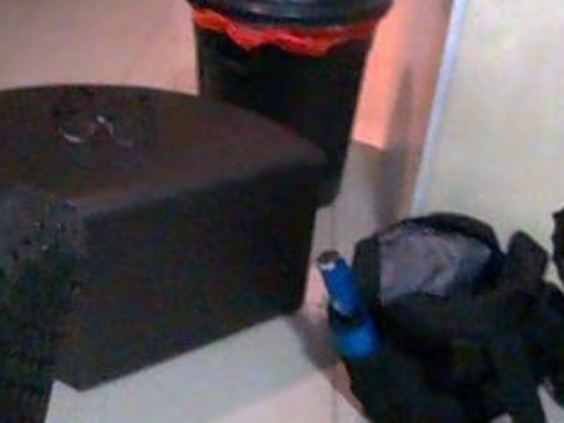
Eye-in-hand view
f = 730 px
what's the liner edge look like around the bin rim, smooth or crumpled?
Crumpled and ruffled
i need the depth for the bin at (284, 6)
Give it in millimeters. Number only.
1038
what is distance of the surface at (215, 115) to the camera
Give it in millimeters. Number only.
969
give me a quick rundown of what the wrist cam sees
A big dark block-like piece with a curved edge sits on a pale floor, with a black bin lined in red-orange behind it. A black bag with a blue cylindrical item in its side is on the right, next to a pale upright panel.
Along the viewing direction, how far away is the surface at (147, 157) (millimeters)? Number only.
880
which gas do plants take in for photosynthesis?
Carbon dioxide
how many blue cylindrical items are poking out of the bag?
Just one
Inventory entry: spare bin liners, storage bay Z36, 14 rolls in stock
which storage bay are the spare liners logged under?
The spare liners are logged under bay Z36.
